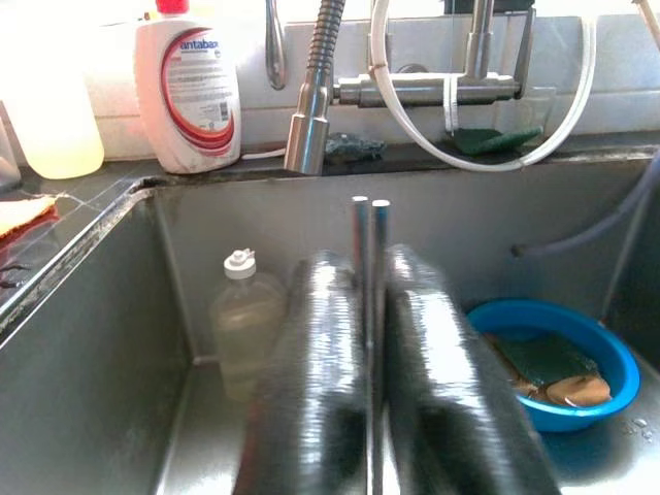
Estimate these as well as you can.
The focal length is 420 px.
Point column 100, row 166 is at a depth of 17in.
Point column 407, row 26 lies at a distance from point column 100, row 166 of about 14in.
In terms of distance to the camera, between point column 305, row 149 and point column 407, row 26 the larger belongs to point column 407, row 26.
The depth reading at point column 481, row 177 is 17in.
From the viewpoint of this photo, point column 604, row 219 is 18in away.
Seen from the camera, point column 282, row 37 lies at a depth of 16in.
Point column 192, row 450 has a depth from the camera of 15in.
